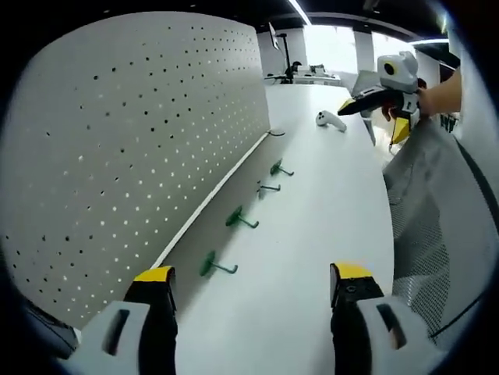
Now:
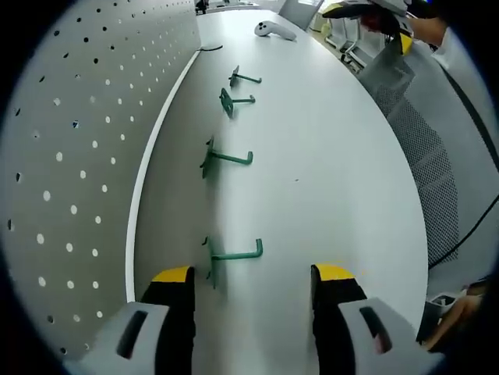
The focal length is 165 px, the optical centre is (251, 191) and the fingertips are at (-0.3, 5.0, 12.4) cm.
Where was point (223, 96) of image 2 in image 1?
[260, 182]
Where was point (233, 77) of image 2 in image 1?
[274, 168]
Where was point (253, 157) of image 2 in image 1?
[258, 225]
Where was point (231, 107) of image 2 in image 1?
[259, 191]
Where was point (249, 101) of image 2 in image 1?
[275, 189]
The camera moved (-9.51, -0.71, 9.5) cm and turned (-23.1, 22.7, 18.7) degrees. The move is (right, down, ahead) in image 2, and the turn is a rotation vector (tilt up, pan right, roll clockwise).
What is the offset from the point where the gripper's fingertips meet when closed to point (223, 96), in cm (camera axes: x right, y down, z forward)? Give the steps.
Same point in image 1: (260, 182)
Lens distortion: large, but it mostly cancels out here
Corrected for the turn = (260, 182) rotated by (23.1, -22.7, -18.7) degrees = (173, 116)
Shift in x = 173 - 223 = -50 px
Pixels from centre = 173 - 251 = -78 px
Depth = (focal length * move right - pixels from centre * move ahead) / shift = (165 * (-9.51) - (-78) * 9.5) / (-50) = (-1569.15 - (-741)) / (-50) = -828.15 / (-50) = 16.6 cm
Right of the camera: about -3.3 cm
Down from the camera: about -10.9 cm
Offset = (right, down, depth) - fingertips = (-3.3, -10.9, 16.6) - (-0.3, 5.0, 12.4) = (-3.0, -15.9, 4.2) cm
Would closing now pinch that exact spot? no
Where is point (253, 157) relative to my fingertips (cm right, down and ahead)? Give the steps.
Same point in image 1: (258, 225)
Lens distortion: small
Corrected for the turn = (258, 225) rotated by (23.1, -22.7, -18.7) degrees = (190, 165)
Shift in x = 190 - 253 = -63 px
Pixels from centre = 190 - 251 = -61 px
Depth = (focal length * move right - pixels from centre * move ahead) / shift = (165 * (-9.51) - (-61) * 9.5) / (-63) = (-1569.15 - (-579.5)) / (-63) = -989.65 / (-63) = 15.7 cm
Right of the camera = (x - centre x) * depth / focal length = (253 - 251) * 15.7 / 165 = 0.2 cm
Down from the camera = (y - centre y) * depth / focal length = (157 - 191) * 15.7 / 165 = -3.2 cm
Offset = (right, down, depth) - fingertips = (0.2, -3.2, 15.7) - (-0.3, 5.0, 12.4) = (0.5, -8.2, 3.3) cm
Would closing now pinch that exact spot? no
